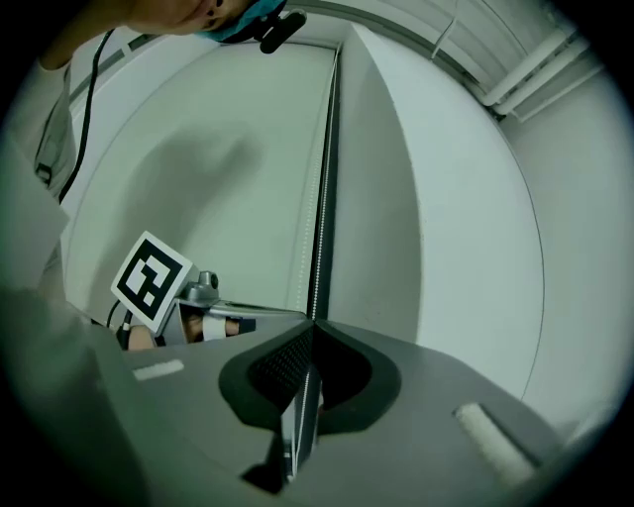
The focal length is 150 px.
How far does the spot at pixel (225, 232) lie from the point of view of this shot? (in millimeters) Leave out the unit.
246
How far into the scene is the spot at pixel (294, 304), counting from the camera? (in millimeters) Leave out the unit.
255
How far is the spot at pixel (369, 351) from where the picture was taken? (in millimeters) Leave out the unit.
64
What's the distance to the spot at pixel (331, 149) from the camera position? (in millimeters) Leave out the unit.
315
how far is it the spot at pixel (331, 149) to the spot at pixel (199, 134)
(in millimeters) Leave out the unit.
336
